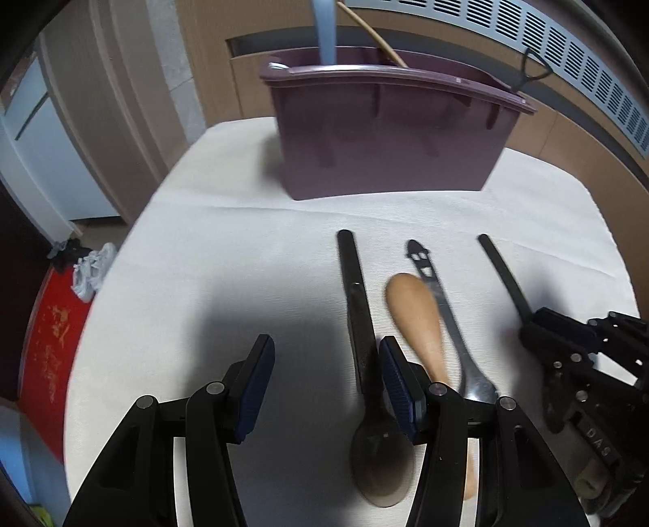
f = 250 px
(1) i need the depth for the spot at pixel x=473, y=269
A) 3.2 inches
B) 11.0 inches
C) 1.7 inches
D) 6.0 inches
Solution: D
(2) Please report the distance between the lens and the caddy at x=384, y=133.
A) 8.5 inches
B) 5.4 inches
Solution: B
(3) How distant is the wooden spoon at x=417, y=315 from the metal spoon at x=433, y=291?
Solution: 0.9 inches
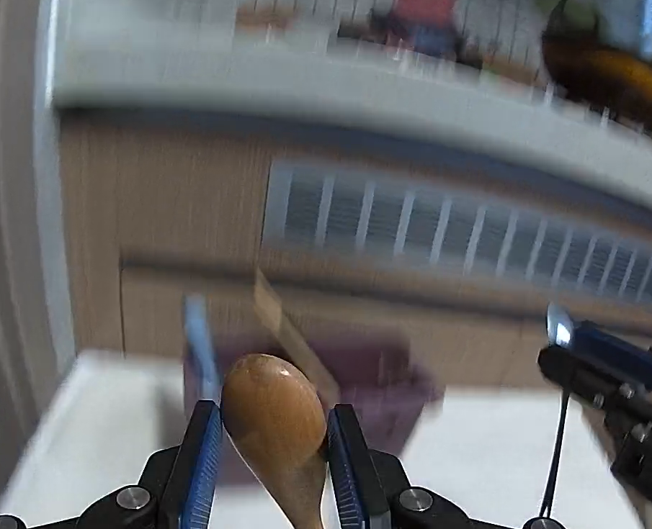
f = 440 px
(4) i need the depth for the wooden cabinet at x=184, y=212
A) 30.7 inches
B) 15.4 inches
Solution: B
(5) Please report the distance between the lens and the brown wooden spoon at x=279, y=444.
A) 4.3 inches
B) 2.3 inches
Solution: A
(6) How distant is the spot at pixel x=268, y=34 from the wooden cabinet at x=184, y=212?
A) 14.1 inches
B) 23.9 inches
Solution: B
